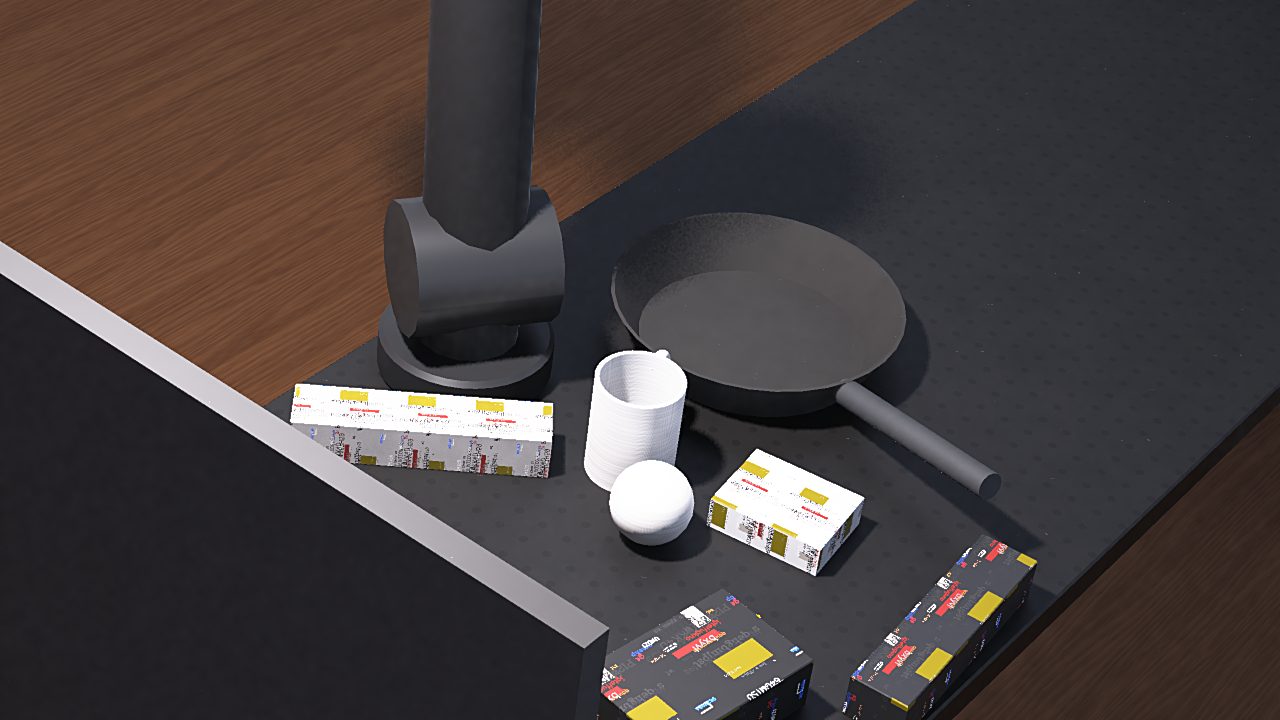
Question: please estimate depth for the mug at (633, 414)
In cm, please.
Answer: 194 centimeters from the camera.

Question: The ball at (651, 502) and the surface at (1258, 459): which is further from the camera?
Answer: The surface at (1258, 459) is deeper.

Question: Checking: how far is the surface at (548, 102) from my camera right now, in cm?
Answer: Close to 398 centimeters.

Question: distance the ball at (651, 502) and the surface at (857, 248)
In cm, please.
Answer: About 39 centimeters.

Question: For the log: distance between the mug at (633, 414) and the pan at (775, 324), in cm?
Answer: approx 27 centimeters

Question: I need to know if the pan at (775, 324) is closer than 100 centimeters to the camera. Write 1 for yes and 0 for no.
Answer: 0

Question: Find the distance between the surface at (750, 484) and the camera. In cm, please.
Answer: I'd say 197 centimeters.

